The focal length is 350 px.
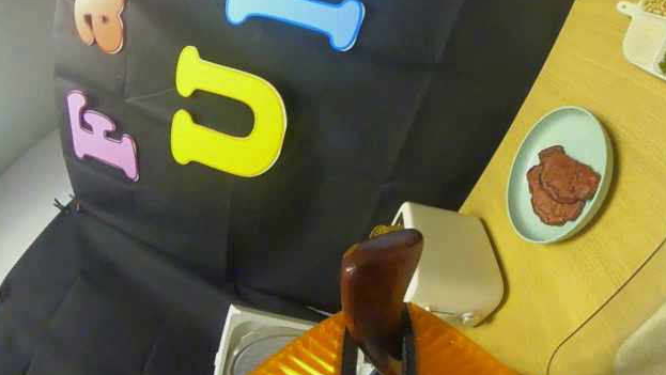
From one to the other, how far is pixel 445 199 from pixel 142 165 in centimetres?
94.9

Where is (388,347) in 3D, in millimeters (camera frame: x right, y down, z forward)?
(18, 67, 111)

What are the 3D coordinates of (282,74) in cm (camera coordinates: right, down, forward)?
(-11.7, -28.5, 72.5)

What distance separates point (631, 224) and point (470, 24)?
0.512 metres

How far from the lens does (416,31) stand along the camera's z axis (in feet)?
1.959

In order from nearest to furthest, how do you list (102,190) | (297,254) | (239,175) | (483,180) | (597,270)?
(597,270) → (483,180) → (239,175) → (297,254) → (102,190)

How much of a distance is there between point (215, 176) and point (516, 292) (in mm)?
831

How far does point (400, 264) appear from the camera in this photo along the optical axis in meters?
0.101

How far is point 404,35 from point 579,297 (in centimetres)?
60.2

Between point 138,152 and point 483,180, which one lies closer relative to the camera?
point 483,180

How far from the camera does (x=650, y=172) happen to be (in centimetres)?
24.7

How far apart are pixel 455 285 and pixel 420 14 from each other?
558 mm

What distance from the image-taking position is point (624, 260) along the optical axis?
0.847ft

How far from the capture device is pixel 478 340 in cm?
49.6

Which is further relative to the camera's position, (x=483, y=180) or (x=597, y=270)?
(x=483, y=180)

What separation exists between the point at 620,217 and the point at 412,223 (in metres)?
0.331

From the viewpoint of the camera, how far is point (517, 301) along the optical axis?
436mm

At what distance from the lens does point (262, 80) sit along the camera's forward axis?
0.741m

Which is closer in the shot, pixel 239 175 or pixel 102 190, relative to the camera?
pixel 239 175

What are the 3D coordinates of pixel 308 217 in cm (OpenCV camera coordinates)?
(-7.0, 9.6, 96.4)

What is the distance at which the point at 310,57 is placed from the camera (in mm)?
686

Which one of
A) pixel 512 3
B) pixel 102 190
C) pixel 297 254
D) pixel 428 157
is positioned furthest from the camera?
pixel 102 190

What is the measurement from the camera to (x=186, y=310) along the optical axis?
1099mm
